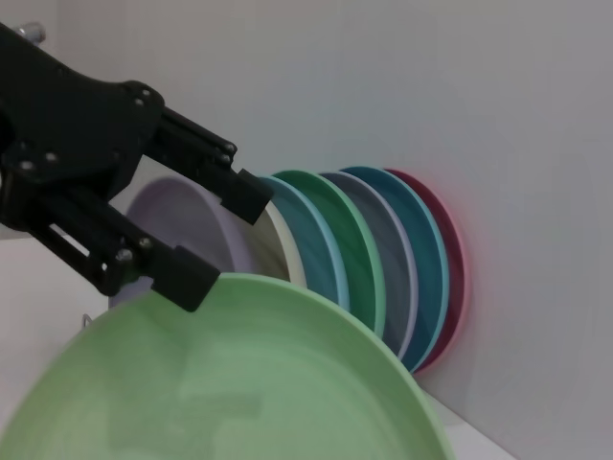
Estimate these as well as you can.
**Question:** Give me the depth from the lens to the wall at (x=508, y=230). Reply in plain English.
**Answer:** The depth is 46.4cm.

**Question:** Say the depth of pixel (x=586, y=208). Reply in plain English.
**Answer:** About 41.2cm.

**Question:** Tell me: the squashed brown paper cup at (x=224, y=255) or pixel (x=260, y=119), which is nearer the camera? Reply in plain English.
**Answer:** This image doesn't seem to have a squashed brown paper cup in it.

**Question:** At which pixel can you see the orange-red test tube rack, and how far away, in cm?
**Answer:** The camera can't see the orange-red test tube rack from here.

